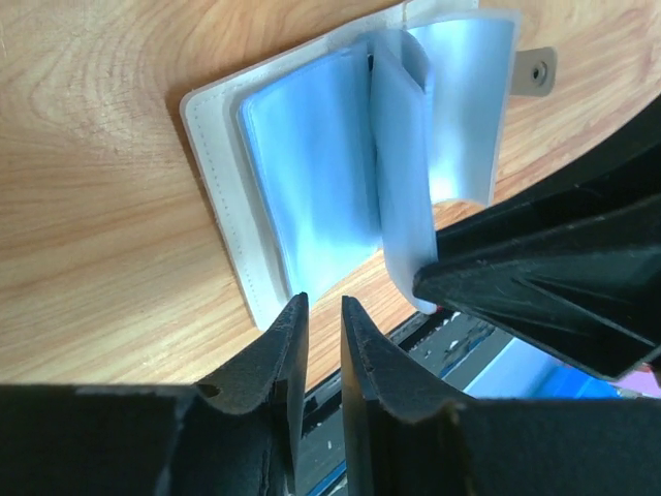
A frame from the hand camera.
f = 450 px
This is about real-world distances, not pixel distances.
### How far are the point at column 123, row 196 and the point at column 540, row 107 from each other? Roughly is fine.
29 centimeters.

### does the point at column 266, row 283 sit closer to the lens than the point at column 540, row 107 does
Answer yes or no.
Yes.

### Which is farther out, the point at column 41, row 121 or the point at column 473, row 150?
The point at column 473, row 150.

### What is the distance between the camera and the point at column 53, row 222? Roughly is fine.
12 centimeters.

